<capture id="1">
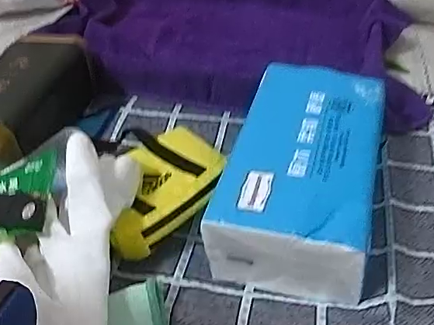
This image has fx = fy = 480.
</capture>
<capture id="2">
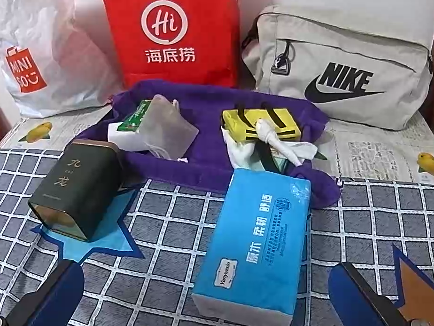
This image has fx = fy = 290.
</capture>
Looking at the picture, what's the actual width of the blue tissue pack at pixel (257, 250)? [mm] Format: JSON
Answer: {"result_mm": 84}
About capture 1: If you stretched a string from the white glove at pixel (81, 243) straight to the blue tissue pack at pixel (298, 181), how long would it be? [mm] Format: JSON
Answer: {"result_mm": 126}
